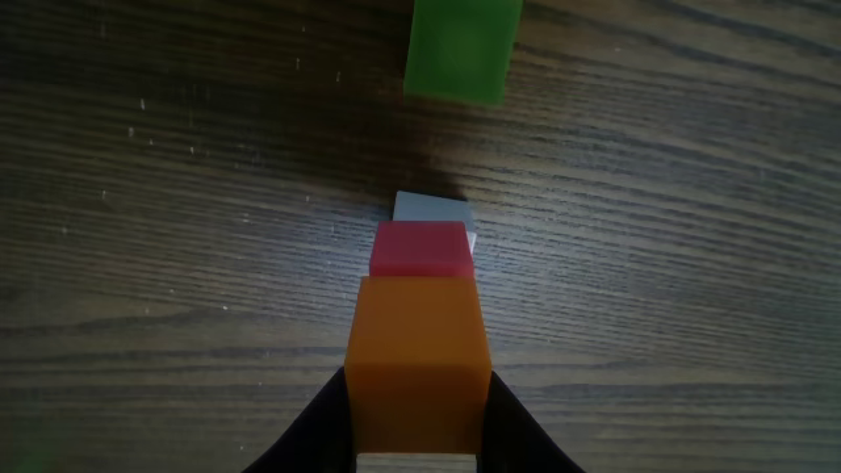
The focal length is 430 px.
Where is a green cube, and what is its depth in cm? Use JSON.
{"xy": [459, 49], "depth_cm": 10.7}
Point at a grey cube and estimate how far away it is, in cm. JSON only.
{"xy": [434, 209], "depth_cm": 14.8}
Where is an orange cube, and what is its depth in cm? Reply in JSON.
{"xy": [419, 348], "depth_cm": 8.1}
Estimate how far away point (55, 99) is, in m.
0.140
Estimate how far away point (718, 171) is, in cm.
14.8
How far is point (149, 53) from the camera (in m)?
0.134
